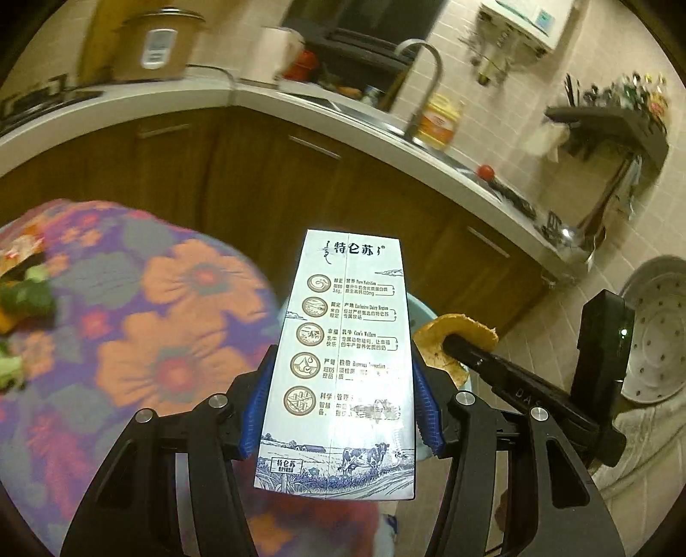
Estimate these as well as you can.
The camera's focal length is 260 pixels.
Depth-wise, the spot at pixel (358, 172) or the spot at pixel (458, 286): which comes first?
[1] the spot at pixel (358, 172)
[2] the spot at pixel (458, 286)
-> 1
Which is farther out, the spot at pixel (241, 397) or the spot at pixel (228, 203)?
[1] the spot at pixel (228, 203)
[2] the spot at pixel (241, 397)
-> 1
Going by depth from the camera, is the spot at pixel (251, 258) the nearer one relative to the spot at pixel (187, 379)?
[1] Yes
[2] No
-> 2
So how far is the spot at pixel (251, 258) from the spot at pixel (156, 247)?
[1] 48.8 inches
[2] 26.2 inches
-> 2
